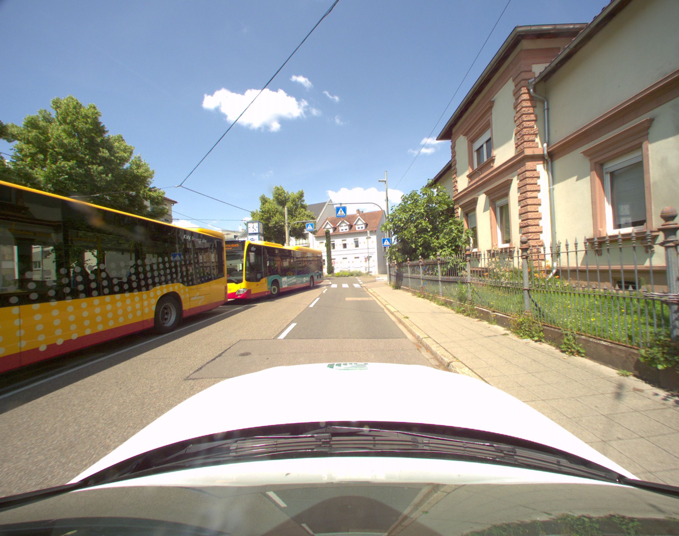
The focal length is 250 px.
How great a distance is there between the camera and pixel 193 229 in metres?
8.14

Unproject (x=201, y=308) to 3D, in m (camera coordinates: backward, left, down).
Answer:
(-7.94, 4.46, 1.29)

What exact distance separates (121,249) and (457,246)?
14.2m

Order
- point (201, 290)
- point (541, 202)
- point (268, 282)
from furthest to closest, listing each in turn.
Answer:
point (268, 282)
point (541, 202)
point (201, 290)

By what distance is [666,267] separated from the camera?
101 inches

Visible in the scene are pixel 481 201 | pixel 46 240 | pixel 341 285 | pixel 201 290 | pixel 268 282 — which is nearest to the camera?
pixel 46 240

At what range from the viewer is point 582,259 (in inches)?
136

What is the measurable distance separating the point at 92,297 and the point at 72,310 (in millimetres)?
368

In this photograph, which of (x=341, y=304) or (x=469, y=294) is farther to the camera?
(x=341, y=304)

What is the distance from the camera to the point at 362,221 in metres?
49.5

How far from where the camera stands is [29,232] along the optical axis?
438 cm

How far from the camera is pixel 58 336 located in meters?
3.96

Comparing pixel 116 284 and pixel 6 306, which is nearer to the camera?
pixel 6 306

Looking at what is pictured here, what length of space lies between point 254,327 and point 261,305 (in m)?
4.30

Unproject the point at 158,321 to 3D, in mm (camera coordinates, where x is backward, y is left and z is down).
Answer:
(-6080, 4438, 1298)

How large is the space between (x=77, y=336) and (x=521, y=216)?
12.1m

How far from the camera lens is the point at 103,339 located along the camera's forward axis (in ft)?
15.4

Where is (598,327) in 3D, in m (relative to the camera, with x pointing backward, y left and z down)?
(-3.42, -3.41, 0.81)

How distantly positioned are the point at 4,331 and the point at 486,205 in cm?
1382

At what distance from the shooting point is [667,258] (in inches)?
94.2

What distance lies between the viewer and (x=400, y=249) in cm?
1412

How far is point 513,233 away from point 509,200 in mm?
1246

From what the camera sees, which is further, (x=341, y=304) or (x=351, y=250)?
(x=351, y=250)
